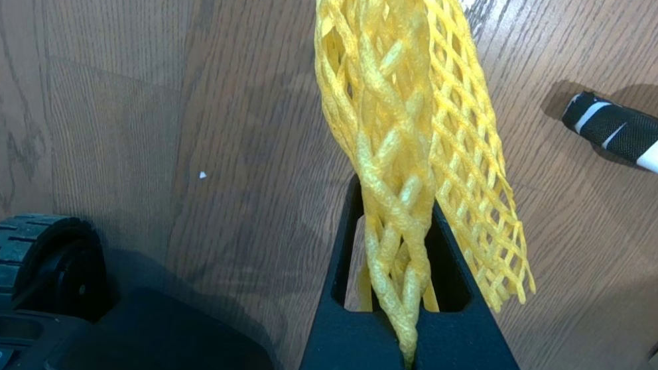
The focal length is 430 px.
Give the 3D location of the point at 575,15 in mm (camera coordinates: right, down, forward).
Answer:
(212, -146, 354)

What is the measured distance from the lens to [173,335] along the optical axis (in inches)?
18.27

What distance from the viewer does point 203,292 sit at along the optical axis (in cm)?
52.7

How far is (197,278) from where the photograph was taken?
51.9 centimetres

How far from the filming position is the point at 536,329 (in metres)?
0.504

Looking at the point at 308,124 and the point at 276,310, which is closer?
the point at 308,124

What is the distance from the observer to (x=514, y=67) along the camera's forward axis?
377mm

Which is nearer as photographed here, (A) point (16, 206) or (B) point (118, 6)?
(B) point (118, 6)

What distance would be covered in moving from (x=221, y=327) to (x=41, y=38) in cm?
36.3

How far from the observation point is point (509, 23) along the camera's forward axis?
36.2 centimetres

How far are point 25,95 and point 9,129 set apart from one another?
0.153 feet

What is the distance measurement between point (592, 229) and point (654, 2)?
225mm

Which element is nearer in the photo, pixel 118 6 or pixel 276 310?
pixel 118 6

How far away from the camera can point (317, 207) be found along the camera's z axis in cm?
45.9

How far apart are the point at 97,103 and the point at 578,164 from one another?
0.483 m

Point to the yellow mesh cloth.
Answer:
[400, 85]

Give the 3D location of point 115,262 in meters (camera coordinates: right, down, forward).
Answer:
(-0.257, 0.094, 0.522)

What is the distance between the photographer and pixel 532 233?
44.7cm
